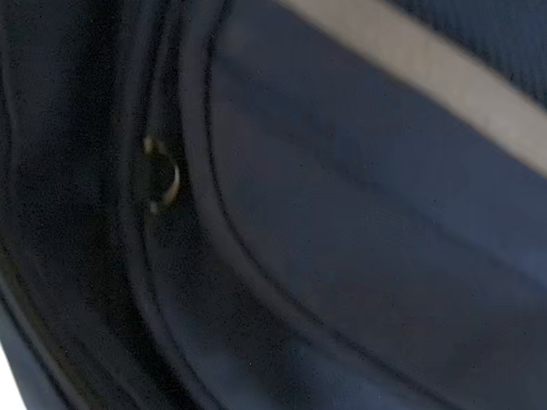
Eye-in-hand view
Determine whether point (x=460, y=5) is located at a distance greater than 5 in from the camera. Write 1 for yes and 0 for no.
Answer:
0
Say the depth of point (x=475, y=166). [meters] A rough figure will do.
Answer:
0.10 m
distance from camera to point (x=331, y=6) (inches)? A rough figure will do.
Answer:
4 in
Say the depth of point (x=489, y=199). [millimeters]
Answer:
96 mm
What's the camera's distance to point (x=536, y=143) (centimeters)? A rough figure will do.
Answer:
9 cm
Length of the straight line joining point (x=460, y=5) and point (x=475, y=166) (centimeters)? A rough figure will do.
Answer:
3 cm
